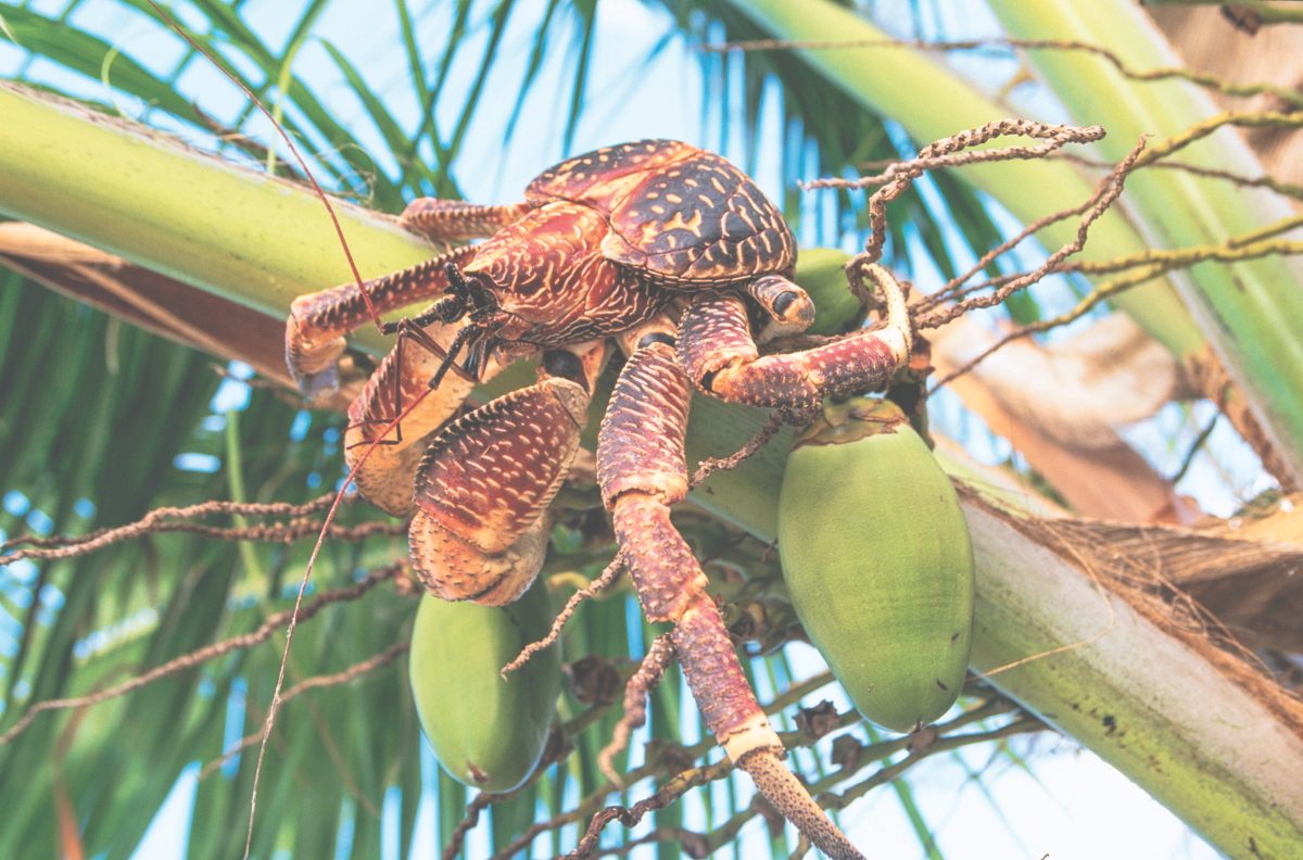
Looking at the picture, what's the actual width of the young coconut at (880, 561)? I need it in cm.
10.2 centimeters

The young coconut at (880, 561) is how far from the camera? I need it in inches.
40.4 inches

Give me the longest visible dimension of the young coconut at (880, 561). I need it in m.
0.185 meters

